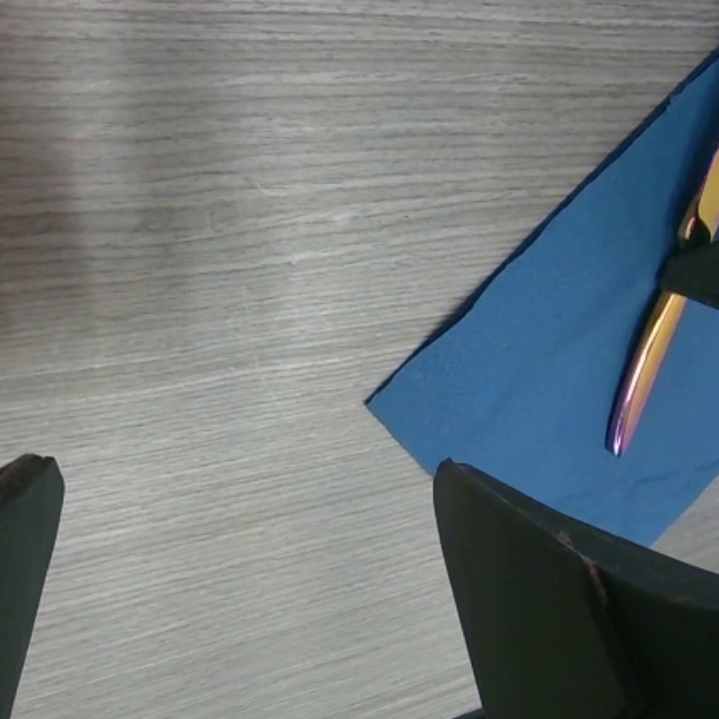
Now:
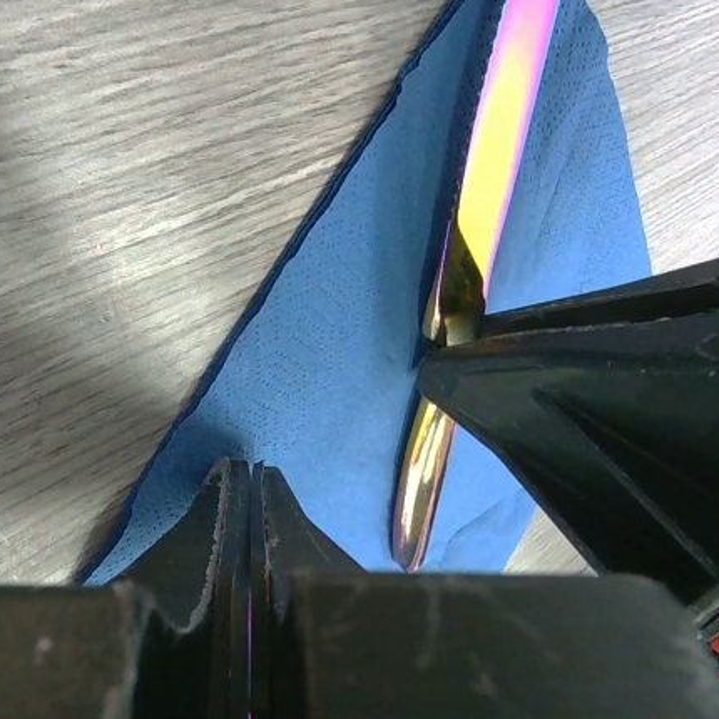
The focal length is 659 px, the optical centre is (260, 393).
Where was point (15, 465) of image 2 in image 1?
[479, 131]
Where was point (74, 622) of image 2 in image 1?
on the gripper
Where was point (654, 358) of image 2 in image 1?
out of view
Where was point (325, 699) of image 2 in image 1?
on the gripper
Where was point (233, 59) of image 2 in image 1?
out of view
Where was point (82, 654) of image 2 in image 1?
on the gripper
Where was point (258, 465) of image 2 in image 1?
on the gripper
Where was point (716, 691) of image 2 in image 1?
on the gripper
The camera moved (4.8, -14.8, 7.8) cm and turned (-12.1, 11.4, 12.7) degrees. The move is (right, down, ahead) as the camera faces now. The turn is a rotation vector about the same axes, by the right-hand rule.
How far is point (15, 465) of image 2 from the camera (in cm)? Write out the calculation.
Match in image 1: (479, 131)
Lens distortion: small
With the camera's turn undone = (479, 131) rotated by (12.1, -11.4, -12.7) degrees = (276, -65)
Parallax in y = -65 - 465 = -530 px
Pixels from centre = -65 - 393 = -458 px
Depth = (focal length * move down - pixels from centre * move ahead) / parallax = (659 * (-14.8) - (-458) * 7.8) / (-530) = (-9753.2 - (-3572.4)) / (-530) = -6180.8 / (-530) = 11.7 cm
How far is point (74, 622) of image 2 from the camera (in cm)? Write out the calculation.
Match in image 1: it moves with the camera, so can't triangulate
Estimated depth ~ 3.2 cm
